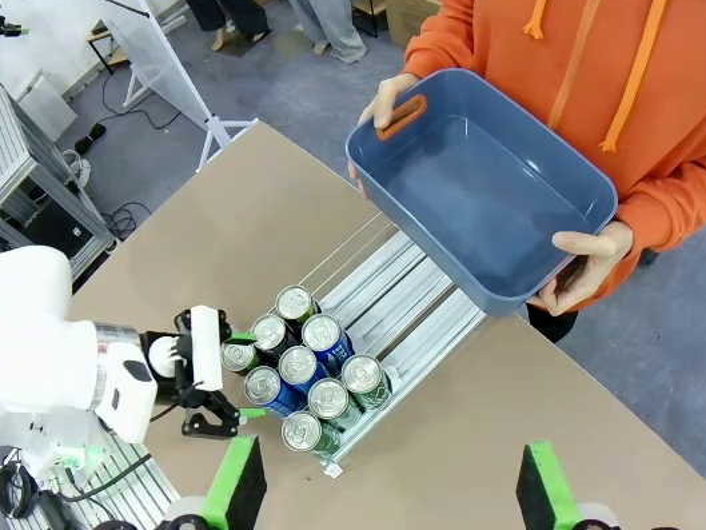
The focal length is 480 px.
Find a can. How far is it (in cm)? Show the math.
Location: (306, 433)
Opposite edges: (307, 452), (315, 417)
Apparent size = √((315 - 307)² + (452 - 417)²) = 36 px
True size ≈ 4.5 cm
Distance = focal length · true size / apparent size = 480 · 4.5 / 36 = 60.0 cm
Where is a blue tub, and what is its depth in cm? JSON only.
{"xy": [466, 171], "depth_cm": 61.1}
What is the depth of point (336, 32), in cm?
204.1
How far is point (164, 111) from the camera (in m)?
2.289
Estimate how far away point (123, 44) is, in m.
1.893
